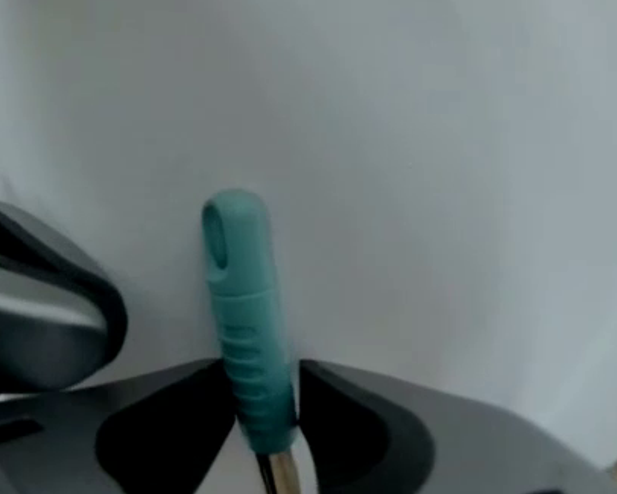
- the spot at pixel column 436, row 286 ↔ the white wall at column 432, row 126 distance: 6 cm.
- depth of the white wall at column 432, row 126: 7 cm.
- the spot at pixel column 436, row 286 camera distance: 9 cm.
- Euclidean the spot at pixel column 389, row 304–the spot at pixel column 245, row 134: 8 cm.
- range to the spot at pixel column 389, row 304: 9 cm.
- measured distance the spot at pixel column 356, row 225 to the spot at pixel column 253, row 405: 8 cm.
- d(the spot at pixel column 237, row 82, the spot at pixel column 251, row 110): 1 cm.
